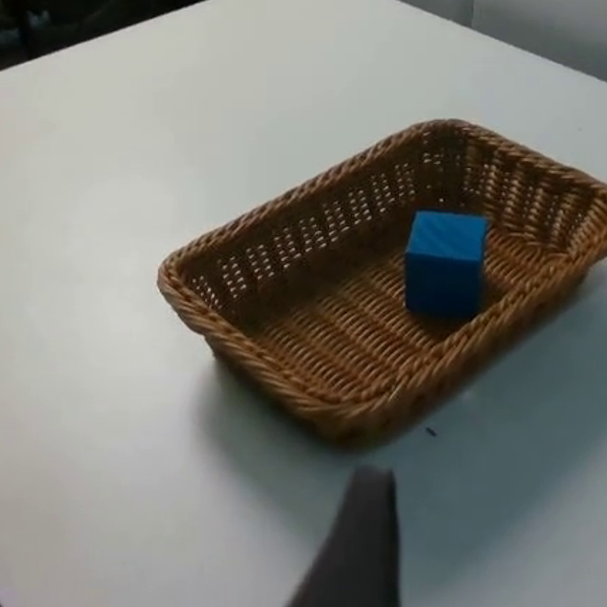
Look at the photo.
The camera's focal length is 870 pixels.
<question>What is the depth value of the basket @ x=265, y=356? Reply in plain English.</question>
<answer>The depth is 19.4 inches.</answer>
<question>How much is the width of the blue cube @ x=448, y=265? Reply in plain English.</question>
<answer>roughly 2.0 inches</answer>
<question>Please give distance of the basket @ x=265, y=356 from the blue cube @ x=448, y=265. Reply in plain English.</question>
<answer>About 5.9 inches, straight-line.</answer>
